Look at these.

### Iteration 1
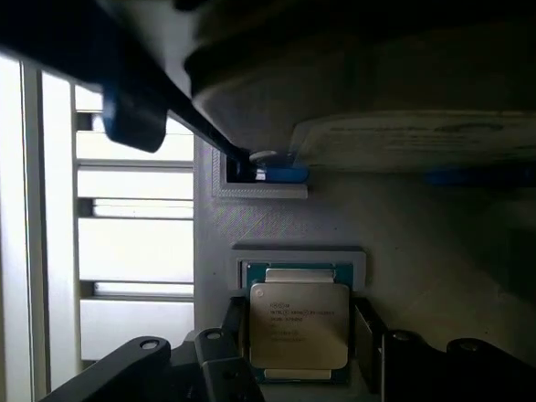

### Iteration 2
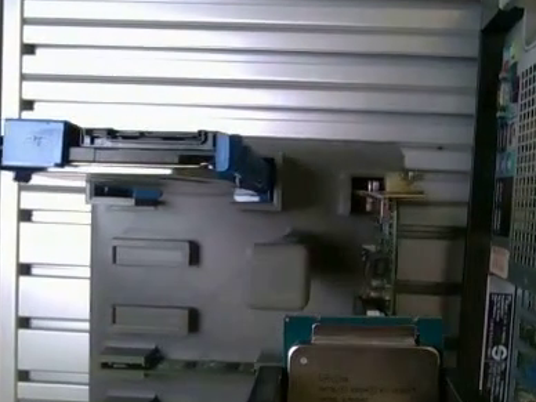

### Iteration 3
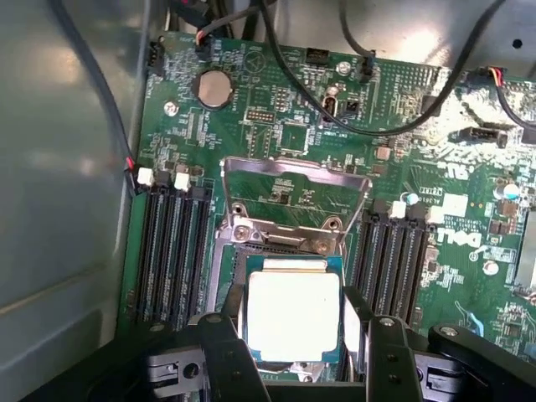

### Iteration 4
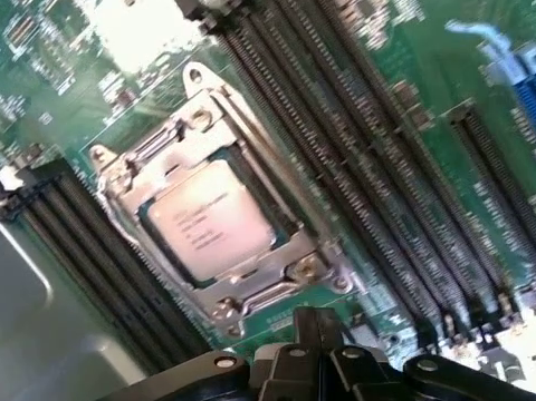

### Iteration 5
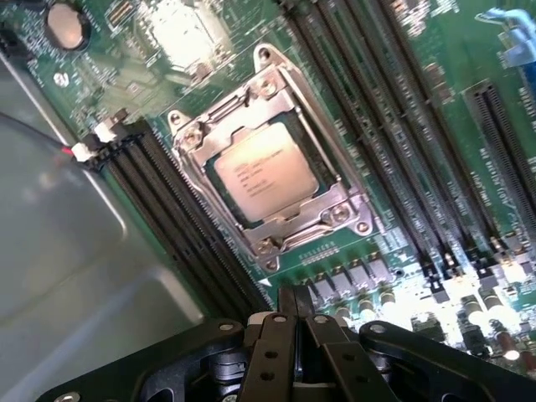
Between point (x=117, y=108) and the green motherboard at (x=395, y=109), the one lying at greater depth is point (x=117, y=108).
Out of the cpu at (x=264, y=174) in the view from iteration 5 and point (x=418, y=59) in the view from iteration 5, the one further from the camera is the cpu at (x=264, y=174) in the view from iteration 5.
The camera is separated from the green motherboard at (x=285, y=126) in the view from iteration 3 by 19.1 centimeters.
